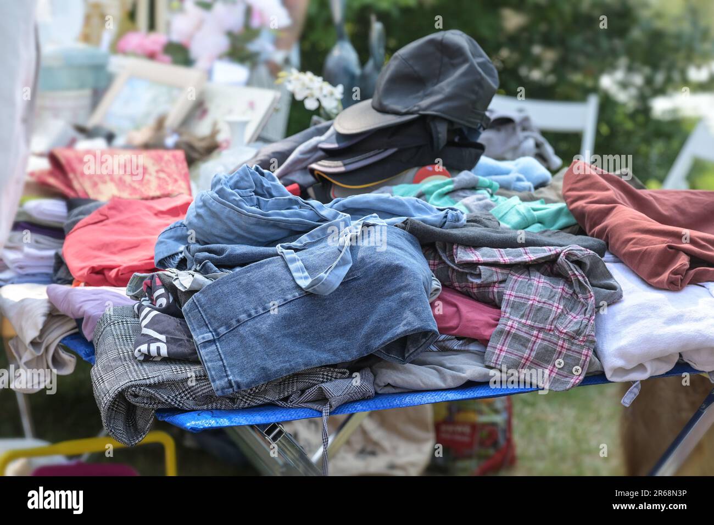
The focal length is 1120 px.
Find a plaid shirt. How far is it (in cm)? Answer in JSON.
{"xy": [533, 303], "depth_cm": 165.6}
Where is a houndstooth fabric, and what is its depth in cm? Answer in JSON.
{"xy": [175, 384], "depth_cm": 153.1}
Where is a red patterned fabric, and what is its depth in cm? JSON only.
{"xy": [116, 173], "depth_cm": 214.6}
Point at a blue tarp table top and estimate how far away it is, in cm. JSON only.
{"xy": [356, 406], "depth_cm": 159.6}
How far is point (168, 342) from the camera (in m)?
1.550
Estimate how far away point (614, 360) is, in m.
1.615
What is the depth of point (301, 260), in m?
1.615
